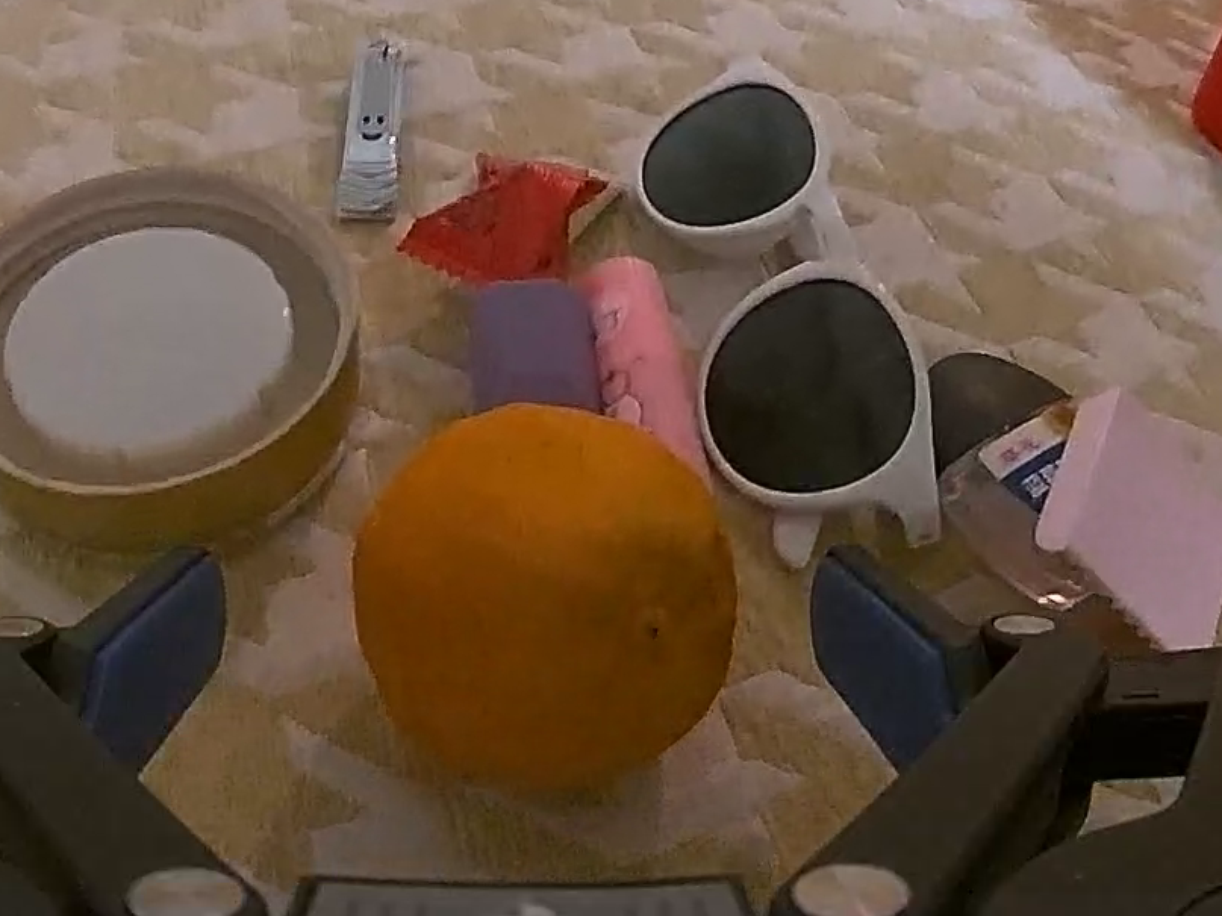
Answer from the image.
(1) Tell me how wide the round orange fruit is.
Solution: Around 48 millimeters.
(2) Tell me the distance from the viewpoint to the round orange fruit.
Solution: Around 130 millimeters.
